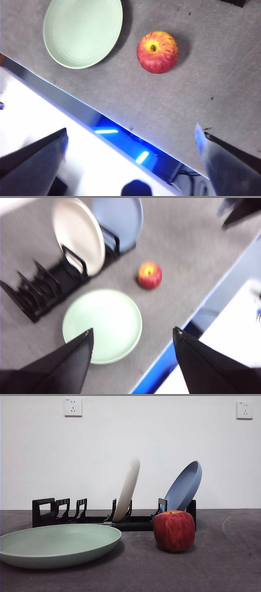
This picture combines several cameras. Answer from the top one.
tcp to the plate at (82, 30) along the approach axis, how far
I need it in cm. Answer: 33.1 centimetres
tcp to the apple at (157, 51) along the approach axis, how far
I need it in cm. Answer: 19.6 centimetres
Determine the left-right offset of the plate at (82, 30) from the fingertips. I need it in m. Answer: 0.115 metres to the left
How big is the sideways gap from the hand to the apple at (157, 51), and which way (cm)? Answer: 3.9 centimetres to the right
